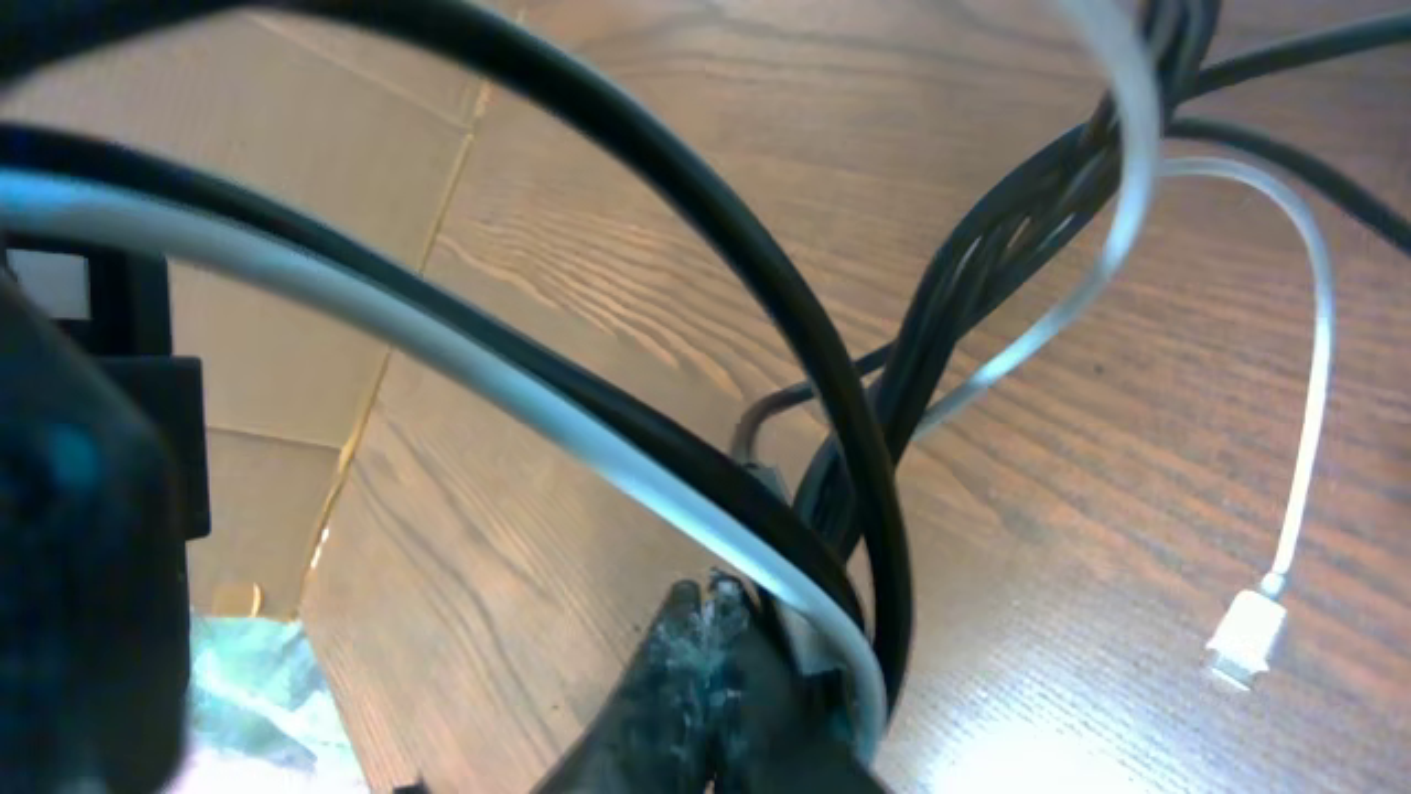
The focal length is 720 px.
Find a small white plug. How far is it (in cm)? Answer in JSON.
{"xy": [1242, 642], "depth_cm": 23.4}
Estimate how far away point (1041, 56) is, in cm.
33.0
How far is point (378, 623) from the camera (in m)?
0.670
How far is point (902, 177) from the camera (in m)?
0.369
